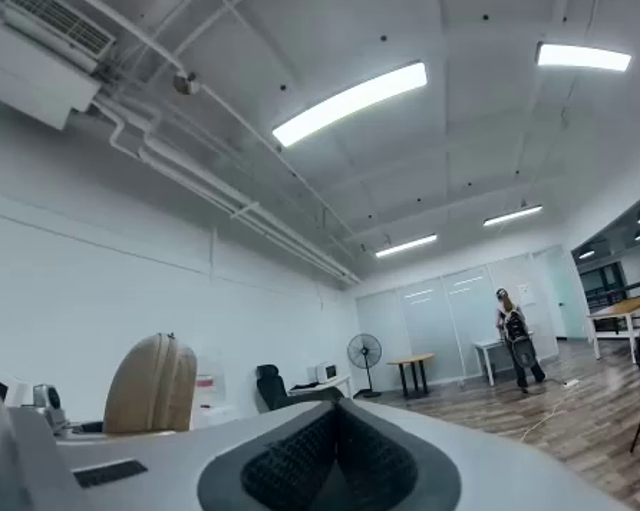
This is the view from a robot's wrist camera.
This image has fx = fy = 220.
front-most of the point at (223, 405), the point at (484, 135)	the point at (223, 405)
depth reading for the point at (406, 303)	5.38 meters
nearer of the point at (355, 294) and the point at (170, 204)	the point at (170, 204)
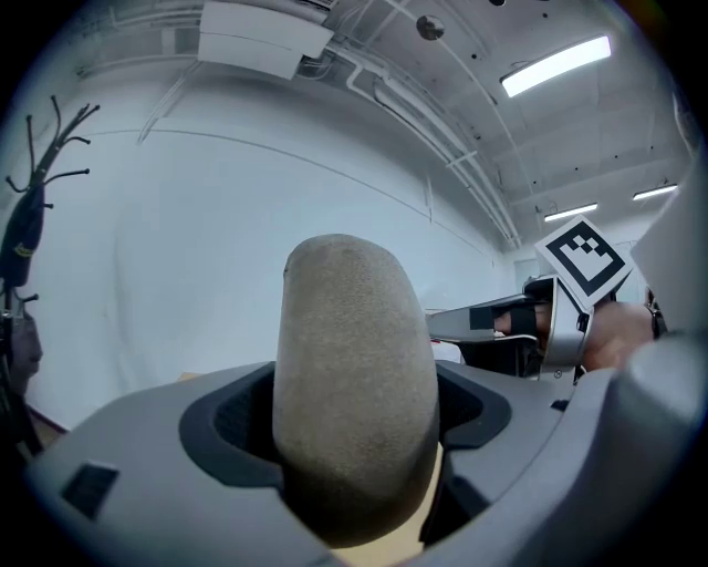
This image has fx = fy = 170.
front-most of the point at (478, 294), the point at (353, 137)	the point at (353, 137)
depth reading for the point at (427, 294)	1.51 meters
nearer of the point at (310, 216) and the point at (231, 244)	the point at (231, 244)
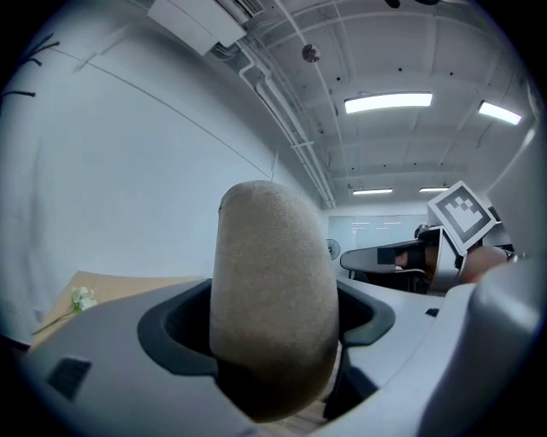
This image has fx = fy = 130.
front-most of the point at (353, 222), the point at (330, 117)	the point at (330, 117)
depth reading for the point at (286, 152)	2.80 meters
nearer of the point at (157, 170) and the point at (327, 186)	the point at (157, 170)
